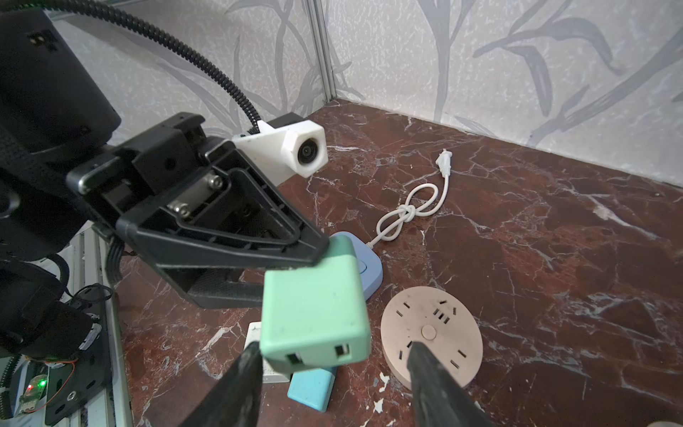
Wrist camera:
Question: Please say whether the socket at (425, 316) lies to the right of the robot's hand.
Answer: yes

Question: Left or right of the claw is the plug at (444, 157)?
Answer: right

Question: Estimate the camera's range to the plug at (444, 157).
Answer: 44 cm

